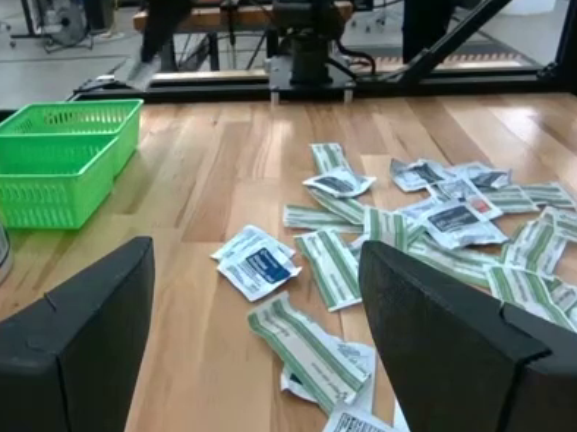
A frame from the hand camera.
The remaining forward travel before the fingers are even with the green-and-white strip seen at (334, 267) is 225 millimetres.
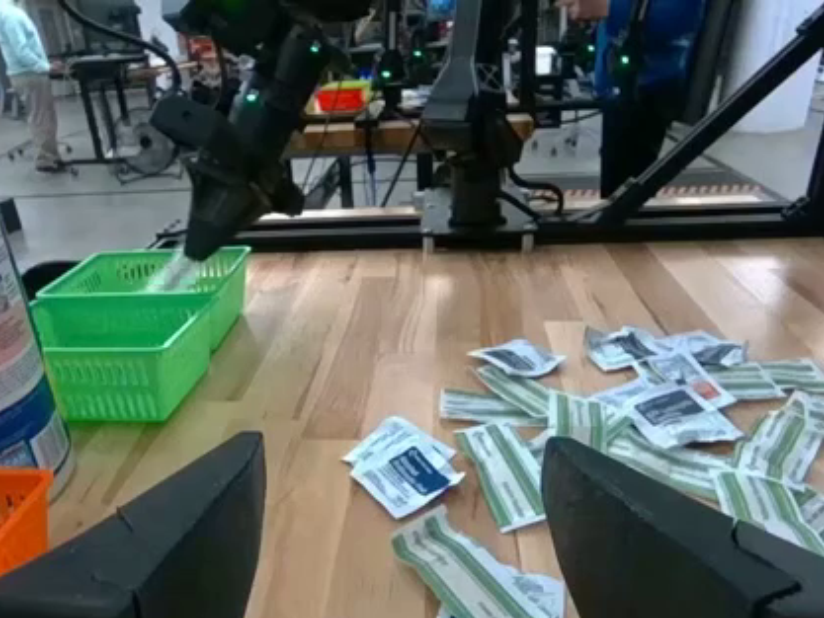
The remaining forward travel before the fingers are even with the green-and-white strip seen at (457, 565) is 156 millimetres.
